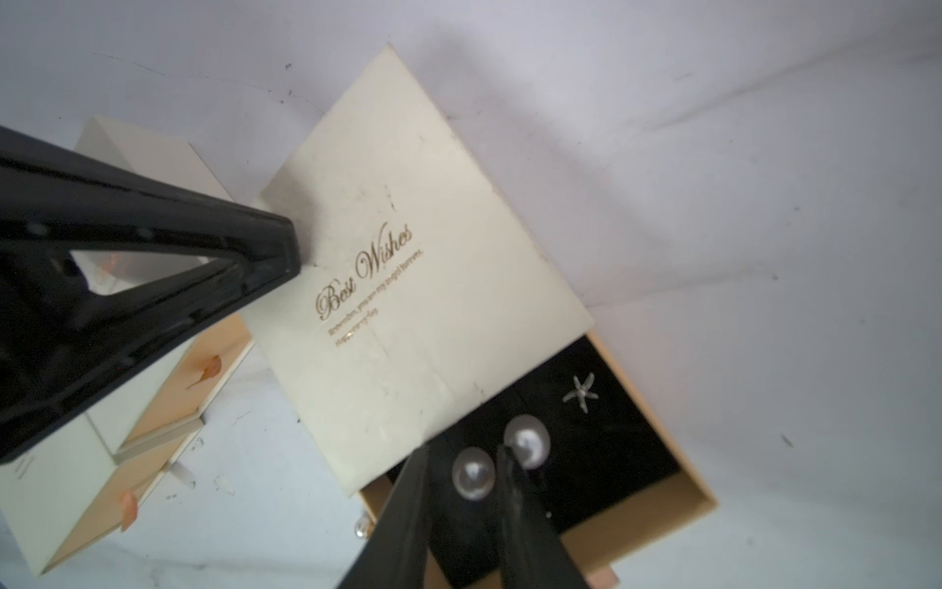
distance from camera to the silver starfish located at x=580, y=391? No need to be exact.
Roughly 97 millimetres from the viewpoint.
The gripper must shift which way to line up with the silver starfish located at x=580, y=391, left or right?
Right for the silver starfish located at x=580, y=391.
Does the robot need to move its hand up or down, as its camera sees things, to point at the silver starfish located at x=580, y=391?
Up, as the camera sees it.
